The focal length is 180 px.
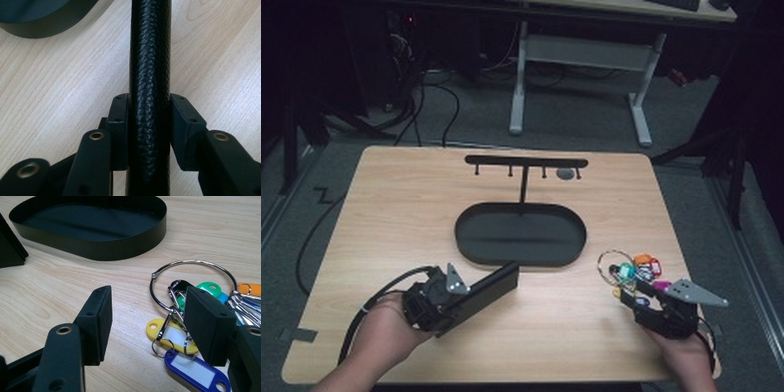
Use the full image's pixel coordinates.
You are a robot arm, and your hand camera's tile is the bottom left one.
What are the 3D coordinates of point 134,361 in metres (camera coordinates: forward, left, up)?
(0.140, -0.003, -0.053)

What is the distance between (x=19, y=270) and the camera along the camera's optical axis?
0.808 feet

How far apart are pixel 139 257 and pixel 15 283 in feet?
0.530

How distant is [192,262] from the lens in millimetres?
212

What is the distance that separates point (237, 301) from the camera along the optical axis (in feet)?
0.496

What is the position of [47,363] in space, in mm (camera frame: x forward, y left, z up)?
(53, 24, -21)

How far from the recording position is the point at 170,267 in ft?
0.693

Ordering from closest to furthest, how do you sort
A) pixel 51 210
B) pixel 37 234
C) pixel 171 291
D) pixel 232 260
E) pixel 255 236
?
1. pixel 171 291
2. pixel 232 260
3. pixel 255 236
4. pixel 37 234
5. pixel 51 210

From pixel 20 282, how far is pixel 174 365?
210 mm

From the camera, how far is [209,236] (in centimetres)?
24.6

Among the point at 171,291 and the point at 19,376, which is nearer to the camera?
the point at 19,376

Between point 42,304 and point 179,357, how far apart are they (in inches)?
5.97

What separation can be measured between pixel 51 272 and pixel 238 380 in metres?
0.229

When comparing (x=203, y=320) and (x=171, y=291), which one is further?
(x=171, y=291)

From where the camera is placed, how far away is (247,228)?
0.811ft

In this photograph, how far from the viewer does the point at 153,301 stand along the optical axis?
0.587 ft

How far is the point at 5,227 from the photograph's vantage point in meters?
0.223
